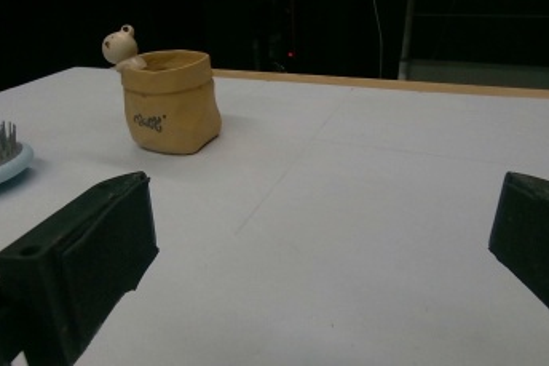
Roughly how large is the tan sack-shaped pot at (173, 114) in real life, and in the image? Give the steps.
Actual size: about 7.9 cm
Edges: (124, 107), (215, 97)
Size in the image = sqrt((215 - 124)^2 + (107 - 97)^2) = 92 px
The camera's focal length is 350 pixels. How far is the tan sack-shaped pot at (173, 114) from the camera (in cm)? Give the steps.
Depth = focal length * actual size / size in the image = 350 * 7.9 / 92 = 30.1 cm
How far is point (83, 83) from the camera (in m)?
0.518
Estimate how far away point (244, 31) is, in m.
1.552
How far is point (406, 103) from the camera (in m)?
0.384
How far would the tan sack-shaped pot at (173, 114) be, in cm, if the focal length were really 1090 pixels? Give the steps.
Depth = focal length * actual size / size in the image = 1090 * 7.9 / 92 = 93.6 cm
